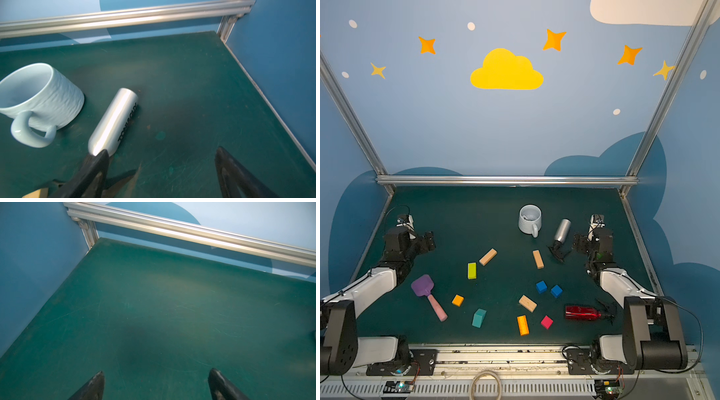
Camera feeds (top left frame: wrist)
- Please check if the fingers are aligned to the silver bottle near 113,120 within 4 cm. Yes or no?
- No.
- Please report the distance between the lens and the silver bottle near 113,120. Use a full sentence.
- The silver bottle near 113,120 is at a depth of 18.7 cm.
